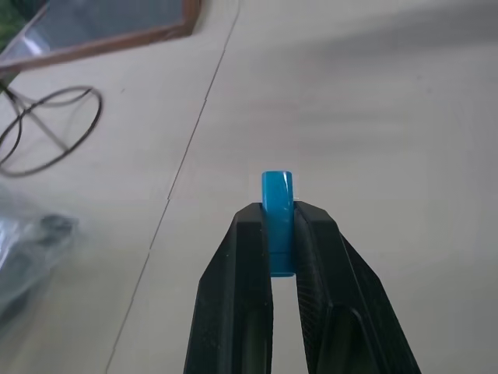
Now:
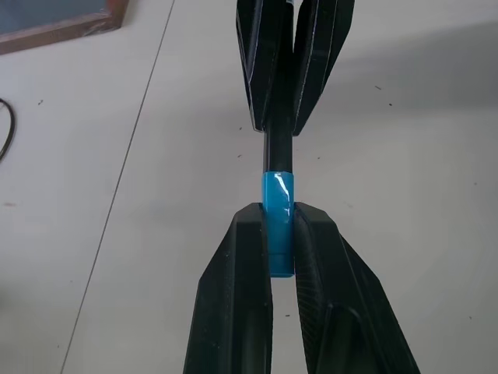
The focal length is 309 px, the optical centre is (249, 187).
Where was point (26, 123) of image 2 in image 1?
[111, 105]
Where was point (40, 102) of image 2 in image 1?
[123, 90]
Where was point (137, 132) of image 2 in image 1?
[202, 111]
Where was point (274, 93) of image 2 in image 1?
moved
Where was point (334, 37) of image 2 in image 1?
moved
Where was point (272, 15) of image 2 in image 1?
moved
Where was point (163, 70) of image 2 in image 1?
[226, 66]
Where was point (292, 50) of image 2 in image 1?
moved
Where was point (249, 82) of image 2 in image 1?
moved
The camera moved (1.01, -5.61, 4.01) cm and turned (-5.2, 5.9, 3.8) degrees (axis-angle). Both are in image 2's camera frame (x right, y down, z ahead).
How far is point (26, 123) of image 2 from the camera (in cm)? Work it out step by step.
Match in image 1: (111, 105)
Lens distortion: small
With the camera's turn undone = (111, 105) rotated by (5.2, -5.9, -3.8) degrees = (59, 80)
Parallax in y = 80 - 123 = -43 px
Pixels from centre = 80 - 187 = -107 px
Depth = (focal length * move down - pixels from centre * move ahead) / parallax = (309 * (-5.61) - (-107) * 4.01) / (-43) = (-1733.49 - (-429.07)) / (-43) = -1304.42 / (-43) = 30.3 cm
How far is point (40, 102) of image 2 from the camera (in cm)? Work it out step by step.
Match in image 1: (123, 90)
Lens distortion: small
With the camera's turn undone = (123, 90) rotated by (5.2, -5.9, -3.8) degrees = (71, 63)
Parallax in y = 63 - 102 = -39 px
Pixels from centre = 63 - 187 = -124 px
Depth = (focal length * move down - pixels from centre * move ahead) / parallax = (309 * (-5.61) - (-124) * 4.01) / (-39) = (-1733.49 - (-497.24)) / (-39) = -1236.25 / (-39) = 31.7 cm
